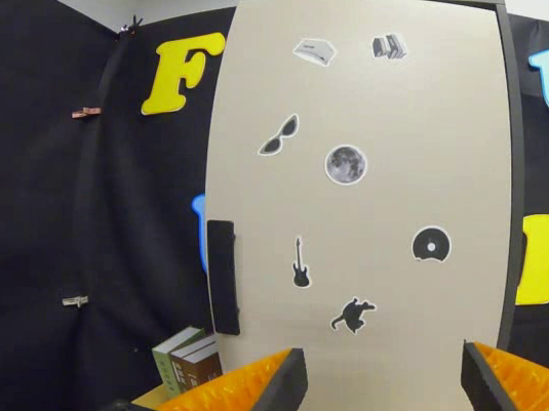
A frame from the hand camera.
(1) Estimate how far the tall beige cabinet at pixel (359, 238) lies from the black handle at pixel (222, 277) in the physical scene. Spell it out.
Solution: One hundred seventy-four millimetres.
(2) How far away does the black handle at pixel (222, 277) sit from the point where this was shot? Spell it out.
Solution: Four hundred millimetres.
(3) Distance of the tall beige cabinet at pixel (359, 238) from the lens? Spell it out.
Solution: Three hundred sixty-four millimetres.
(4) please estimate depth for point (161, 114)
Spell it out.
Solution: One thousand twenty-four millimetres.
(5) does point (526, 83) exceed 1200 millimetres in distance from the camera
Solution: No.
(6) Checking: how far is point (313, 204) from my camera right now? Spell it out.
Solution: Three hundred seventy-seven millimetres.
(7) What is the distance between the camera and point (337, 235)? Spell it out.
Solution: Three hundred seventy millimetres.
